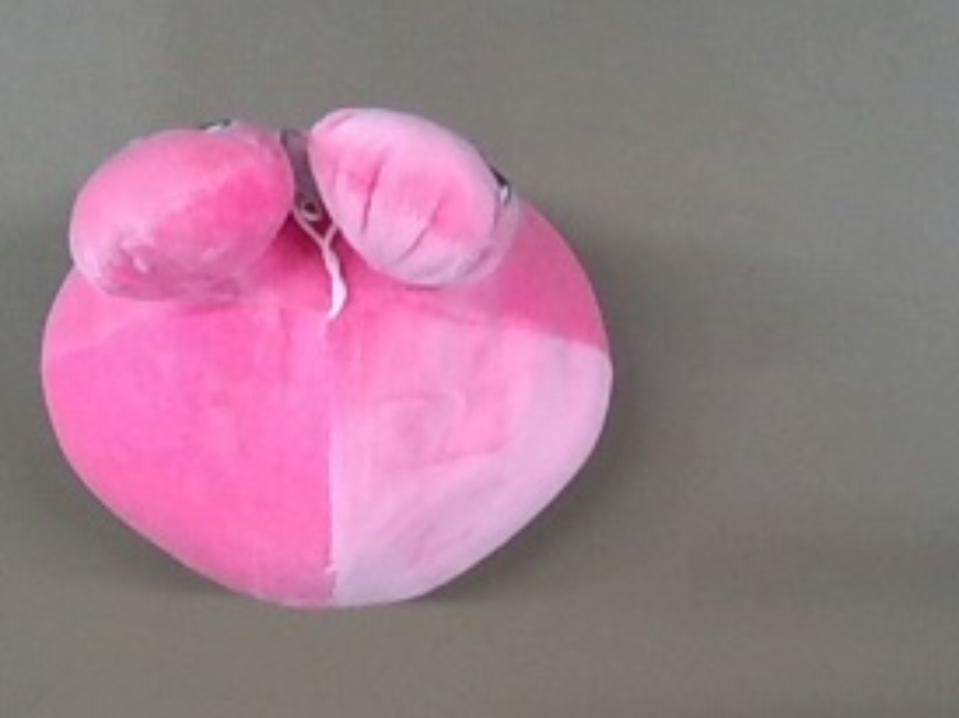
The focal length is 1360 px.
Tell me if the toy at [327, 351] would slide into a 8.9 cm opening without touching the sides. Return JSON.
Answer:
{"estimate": false}
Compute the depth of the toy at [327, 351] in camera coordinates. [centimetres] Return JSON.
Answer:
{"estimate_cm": 36.7}
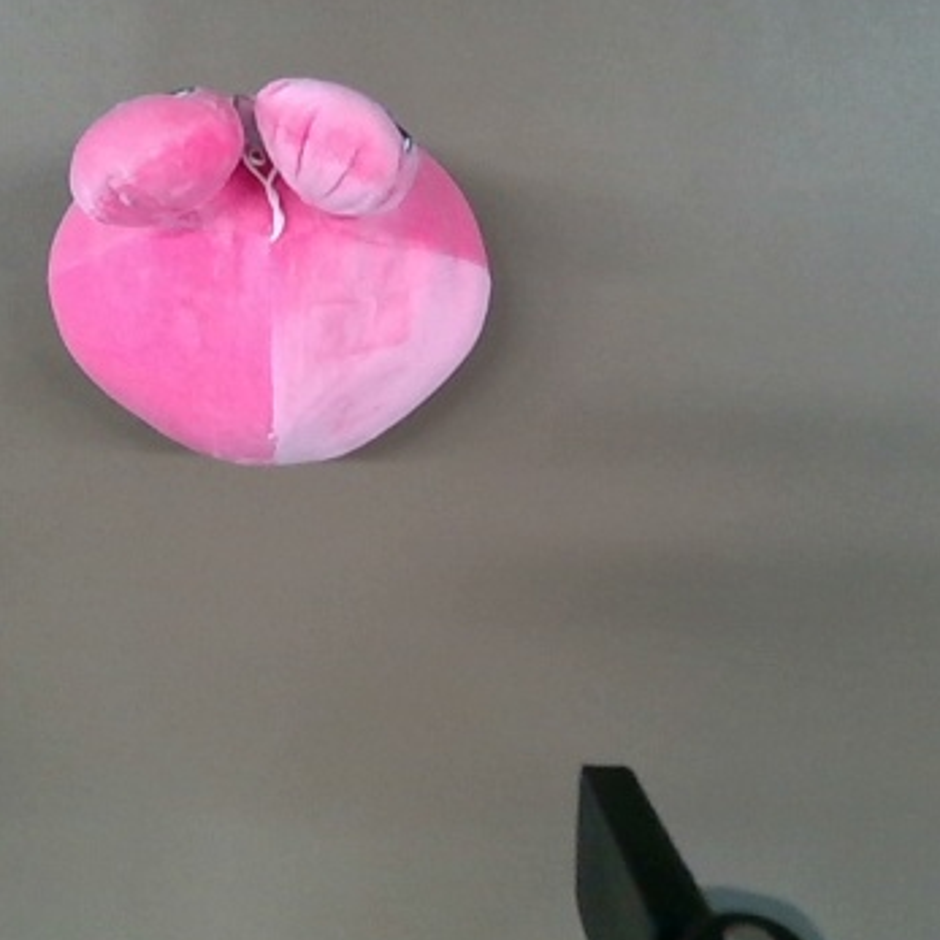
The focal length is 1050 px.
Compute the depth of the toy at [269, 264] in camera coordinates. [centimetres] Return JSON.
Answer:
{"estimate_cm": 36.7}
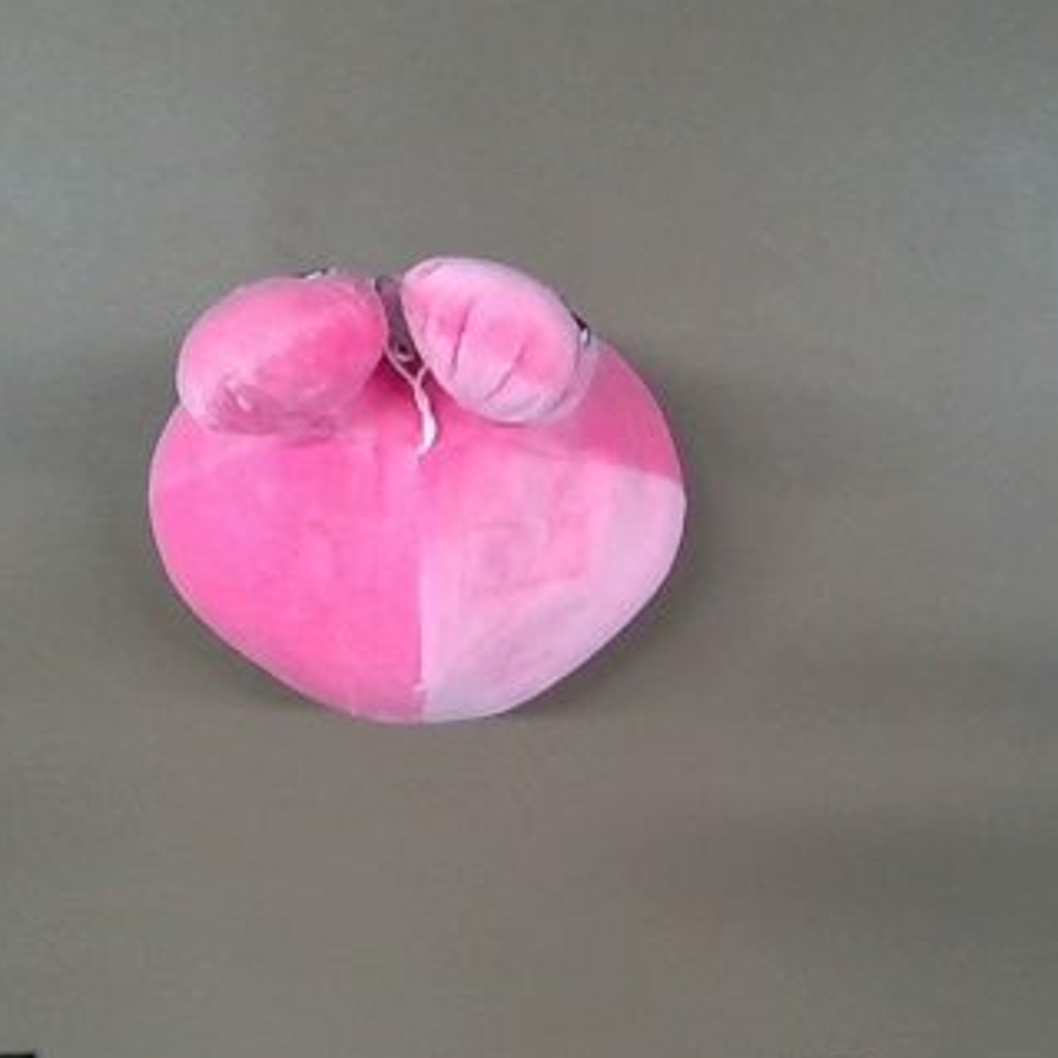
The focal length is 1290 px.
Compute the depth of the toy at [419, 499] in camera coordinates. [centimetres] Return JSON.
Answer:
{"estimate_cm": 37.5}
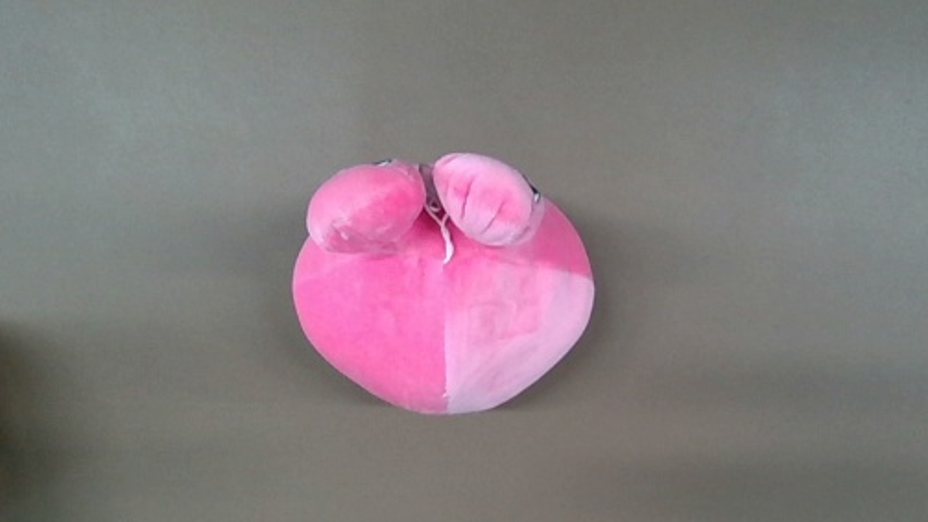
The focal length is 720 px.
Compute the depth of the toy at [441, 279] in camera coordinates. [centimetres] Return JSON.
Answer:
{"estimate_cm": 36.7}
